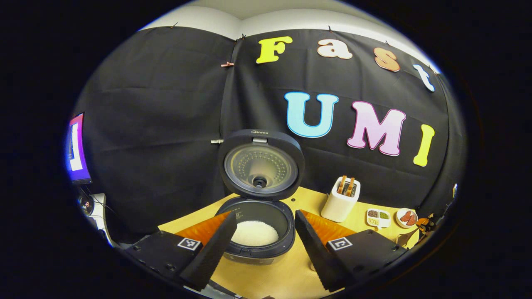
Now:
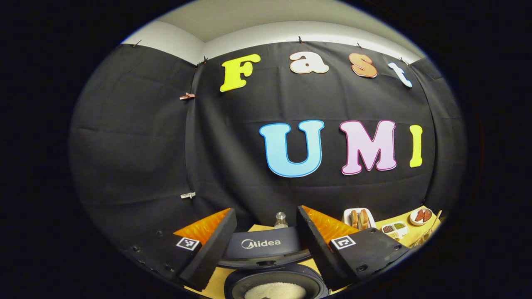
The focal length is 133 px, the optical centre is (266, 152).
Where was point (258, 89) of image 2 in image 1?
[288, 63]
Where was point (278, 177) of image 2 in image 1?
[293, 134]
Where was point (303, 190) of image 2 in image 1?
[311, 151]
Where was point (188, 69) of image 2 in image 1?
[228, 43]
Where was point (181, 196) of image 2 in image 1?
[211, 141]
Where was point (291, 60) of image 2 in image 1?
[320, 44]
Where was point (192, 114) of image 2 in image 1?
[231, 78]
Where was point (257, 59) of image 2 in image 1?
[290, 40]
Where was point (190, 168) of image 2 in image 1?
[223, 120]
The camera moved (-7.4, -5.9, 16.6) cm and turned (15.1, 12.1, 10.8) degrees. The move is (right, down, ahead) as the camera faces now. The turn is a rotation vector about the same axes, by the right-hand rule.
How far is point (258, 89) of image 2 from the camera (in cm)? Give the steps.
In image 1: (288, 63)
Lens distortion: too large to triangulate
Depth by eye: about 70.3 cm
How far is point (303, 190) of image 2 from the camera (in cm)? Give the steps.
In image 1: (311, 151)
Lens distortion: too large to triangulate
Depth by eye: about 62.6 cm
